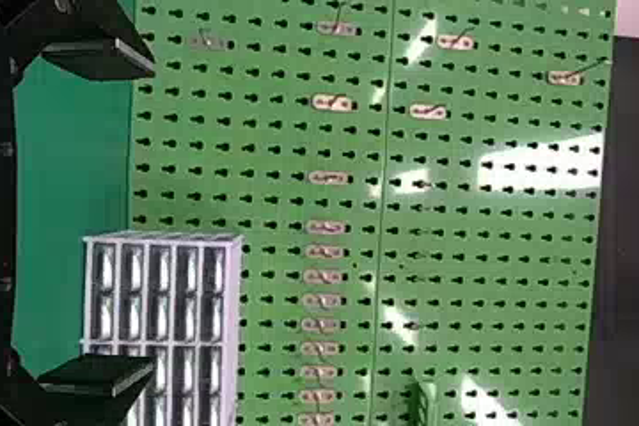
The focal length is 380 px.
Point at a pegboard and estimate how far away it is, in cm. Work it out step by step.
Position in the image: (451, 144)
Opposite edges: (132, 213), (597, 213)
Span in pixels = 597 - 132 = 465 px
Real span ≈ 97.7 cm
Depth = focal length * real span / span in pixels = 380 * 97.7 / 465 = 79.8 cm
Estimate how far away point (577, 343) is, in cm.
85.3
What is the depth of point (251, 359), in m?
0.769
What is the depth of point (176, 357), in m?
0.608
